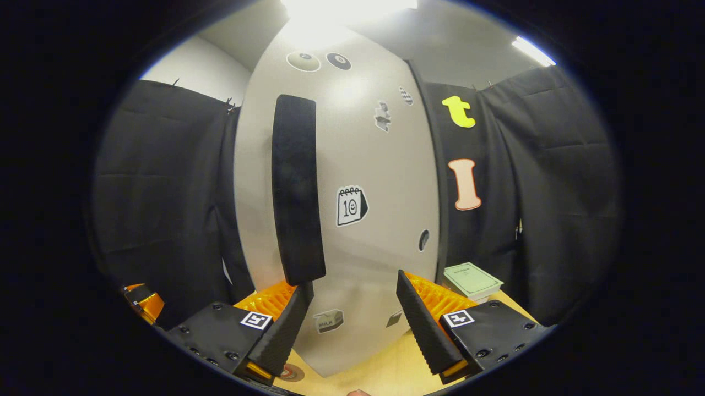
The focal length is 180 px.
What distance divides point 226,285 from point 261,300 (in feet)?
2.659

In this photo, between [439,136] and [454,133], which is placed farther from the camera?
[454,133]

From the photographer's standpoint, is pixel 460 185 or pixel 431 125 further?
pixel 460 185

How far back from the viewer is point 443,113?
2.482 ft

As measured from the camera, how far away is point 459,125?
74.9 centimetres

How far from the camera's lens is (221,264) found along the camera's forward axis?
0.569 m

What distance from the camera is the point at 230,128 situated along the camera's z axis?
64.9 centimetres

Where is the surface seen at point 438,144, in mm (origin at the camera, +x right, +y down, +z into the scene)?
(183, -140, 325)

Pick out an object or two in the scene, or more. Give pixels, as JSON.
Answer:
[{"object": "cabinet door", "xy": [358, 165]}]

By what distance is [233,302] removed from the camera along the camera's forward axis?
565mm

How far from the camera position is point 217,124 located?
61.5 centimetres

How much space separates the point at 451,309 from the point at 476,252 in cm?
98.2

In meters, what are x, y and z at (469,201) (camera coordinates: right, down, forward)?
(0.598, -0.005, 0.759)

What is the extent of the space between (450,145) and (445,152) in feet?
0.189

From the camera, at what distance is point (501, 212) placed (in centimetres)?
69.3

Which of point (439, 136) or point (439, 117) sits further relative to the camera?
point (439, 117)

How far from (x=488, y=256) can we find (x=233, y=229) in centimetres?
128.8

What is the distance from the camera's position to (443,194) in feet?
1.112
